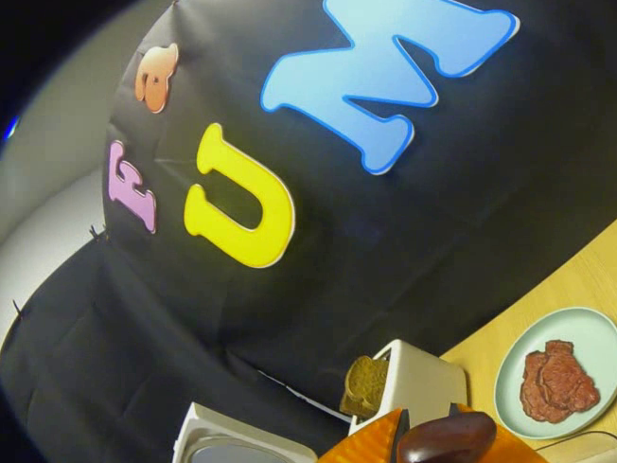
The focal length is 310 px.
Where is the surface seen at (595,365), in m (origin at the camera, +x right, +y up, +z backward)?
(0.312, -0.168, -0.190)

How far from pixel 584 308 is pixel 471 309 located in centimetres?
23.0

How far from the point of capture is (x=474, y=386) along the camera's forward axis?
383mm

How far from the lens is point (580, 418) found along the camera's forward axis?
0.532ft

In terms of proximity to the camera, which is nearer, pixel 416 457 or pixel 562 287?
pixel 416 457

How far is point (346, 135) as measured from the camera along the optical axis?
0.43 m

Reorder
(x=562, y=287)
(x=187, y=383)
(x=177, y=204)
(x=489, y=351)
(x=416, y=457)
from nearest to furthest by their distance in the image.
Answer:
(x=416, y=457), (x=562, y=287), (x=489, y=351), (x=177, y=204), (x=187, y=383)

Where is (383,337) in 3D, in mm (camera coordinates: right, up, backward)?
(151, -254, -588)

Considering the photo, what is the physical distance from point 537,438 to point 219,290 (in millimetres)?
759

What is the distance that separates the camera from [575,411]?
0.563ft

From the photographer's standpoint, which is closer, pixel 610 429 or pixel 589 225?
pixel 610 429

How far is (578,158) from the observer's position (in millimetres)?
268

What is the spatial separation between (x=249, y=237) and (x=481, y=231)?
0.44 meters

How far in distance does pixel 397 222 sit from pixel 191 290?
2.131ft

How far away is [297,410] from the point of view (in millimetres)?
799

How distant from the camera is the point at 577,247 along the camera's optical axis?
32.0 cm

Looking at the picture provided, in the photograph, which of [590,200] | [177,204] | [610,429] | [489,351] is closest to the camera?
[610,429]

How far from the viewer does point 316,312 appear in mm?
640

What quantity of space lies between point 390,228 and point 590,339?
0.35 m

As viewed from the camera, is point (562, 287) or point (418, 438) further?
point (562, 287)

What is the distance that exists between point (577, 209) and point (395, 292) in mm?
353

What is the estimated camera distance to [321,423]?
0.75m

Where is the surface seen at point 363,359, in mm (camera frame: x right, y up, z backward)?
(73, -214, -408)
